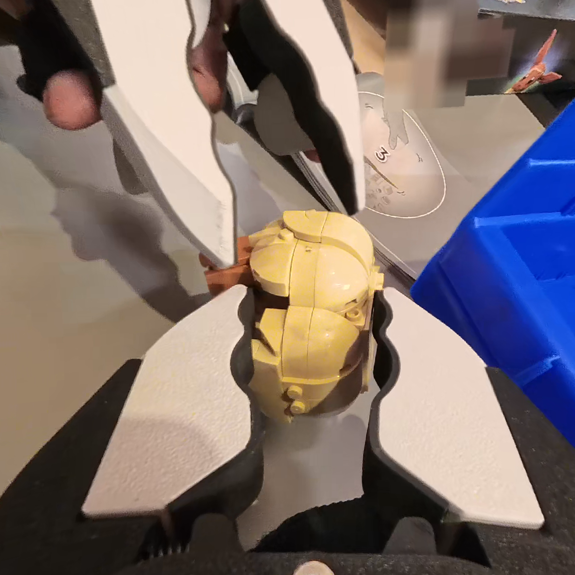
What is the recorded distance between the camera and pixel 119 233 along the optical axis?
8.30 inches

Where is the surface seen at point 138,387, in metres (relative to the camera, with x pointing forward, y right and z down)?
(0.085, -0.031, 0.022)

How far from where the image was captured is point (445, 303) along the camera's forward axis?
0.169 metres

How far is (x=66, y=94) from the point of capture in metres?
0.121

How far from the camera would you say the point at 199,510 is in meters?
0.064

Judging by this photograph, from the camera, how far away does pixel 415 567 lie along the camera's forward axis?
0.048 m

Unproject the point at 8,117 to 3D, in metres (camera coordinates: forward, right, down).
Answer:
(0.242, -0.156, -0.095)

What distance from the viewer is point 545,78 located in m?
0.425

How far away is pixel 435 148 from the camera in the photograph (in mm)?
317

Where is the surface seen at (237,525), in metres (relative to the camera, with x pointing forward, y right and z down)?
(0.143, -0.018, 0.091)

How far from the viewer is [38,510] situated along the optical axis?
0.203 ft

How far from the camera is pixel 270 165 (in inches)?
10.57
